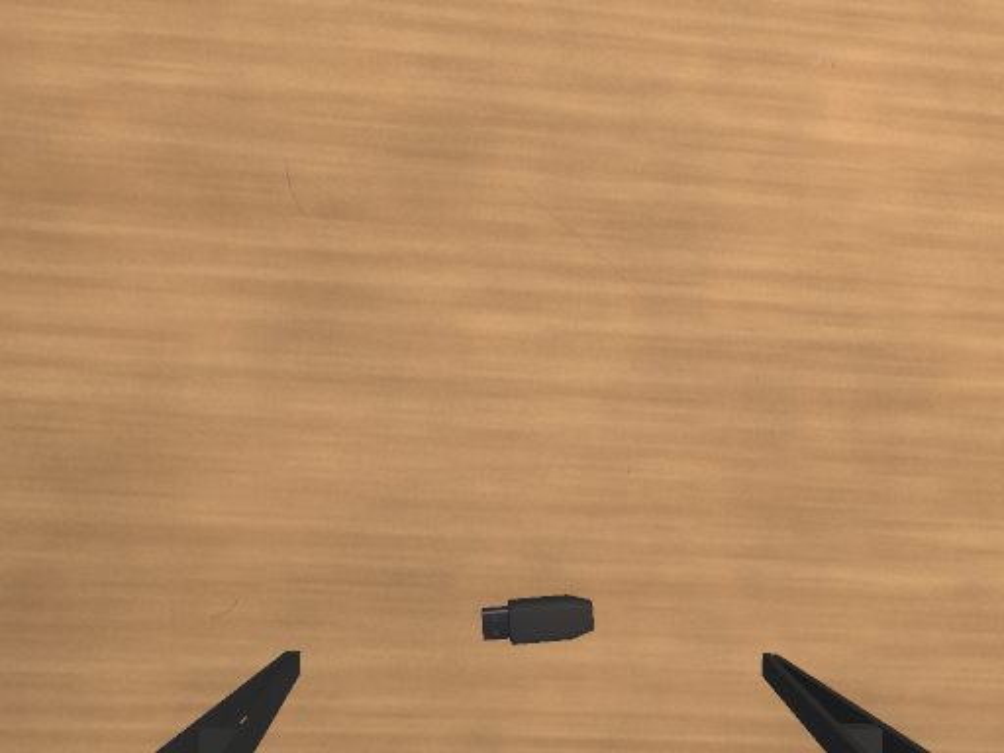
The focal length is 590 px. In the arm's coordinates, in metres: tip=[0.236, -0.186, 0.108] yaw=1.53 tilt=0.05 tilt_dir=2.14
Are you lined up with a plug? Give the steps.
Plug: at (538, 620)
Where the gripper would land: (520, 609)
Gap right in the image: about 0.004 m
Gap up in the image: about -0.003 m
Image right, in the arm's axes = (cos(yaw), sin(yaw)) = (cos(1.53), sin(1.53)) = (0.041, 0.999)
Image up, in the arm's axes = (-sin(yaw), cos(yaw)) = (-0.999, 0.041)
Move = gap right * image right + gap up * image up = 0.004 * (0.041, 0.999) + (-0.003) * (-0.999, 0.041) = (0.003, 0.004) m
Target = tip + move = (0.236, -0.186) + (0.003, 0.004) = (0.239, -0.182) m
Distance to move = sqrt(0.003^2 + 0.004^2) = 0.005 m
Lined up (within 0.02 m)? 0.005 < 0.02, so yes
